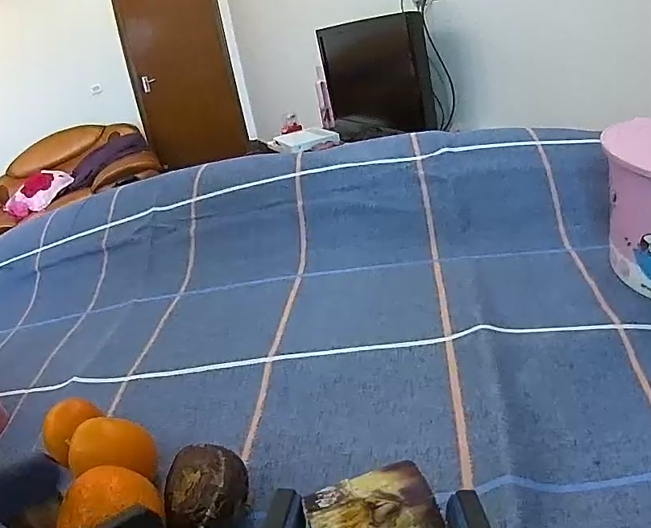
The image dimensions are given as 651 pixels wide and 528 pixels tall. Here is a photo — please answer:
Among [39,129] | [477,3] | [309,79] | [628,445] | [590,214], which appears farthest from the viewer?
[39,129]

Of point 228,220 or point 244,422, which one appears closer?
point 244,422

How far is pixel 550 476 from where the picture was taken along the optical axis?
149 millimetres

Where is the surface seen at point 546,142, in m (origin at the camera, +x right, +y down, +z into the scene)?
(0.157, -0.096, 0.332)

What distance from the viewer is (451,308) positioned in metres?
0.255

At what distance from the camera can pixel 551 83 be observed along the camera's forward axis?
3.817 ft

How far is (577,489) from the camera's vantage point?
14.2 centimetres

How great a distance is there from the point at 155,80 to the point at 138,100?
0.224 meters

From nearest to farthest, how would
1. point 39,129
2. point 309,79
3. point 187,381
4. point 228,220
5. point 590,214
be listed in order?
point 187,381 < point 590,214 < point 228,220 < point 309,79 < point 39,129

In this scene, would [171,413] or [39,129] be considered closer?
[171,413]

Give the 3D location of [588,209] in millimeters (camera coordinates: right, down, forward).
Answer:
(178, -45, 308)

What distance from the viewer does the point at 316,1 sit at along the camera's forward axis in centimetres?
234.1

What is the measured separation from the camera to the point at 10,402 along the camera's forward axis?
0.276m

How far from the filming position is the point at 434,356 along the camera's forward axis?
22.1cm

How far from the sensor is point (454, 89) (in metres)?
1.568

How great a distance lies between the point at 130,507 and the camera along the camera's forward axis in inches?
4.96

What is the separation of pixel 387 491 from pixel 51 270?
0.422 m

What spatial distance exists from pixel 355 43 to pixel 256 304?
170.4 cm

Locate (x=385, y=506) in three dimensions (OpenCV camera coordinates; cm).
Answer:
(1.3, 5.2, 9.7)

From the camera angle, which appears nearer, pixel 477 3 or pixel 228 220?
pixel 228 220

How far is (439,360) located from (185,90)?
4.428 metres

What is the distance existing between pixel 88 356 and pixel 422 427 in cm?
22.7

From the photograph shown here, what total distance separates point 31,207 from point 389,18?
8.803ft
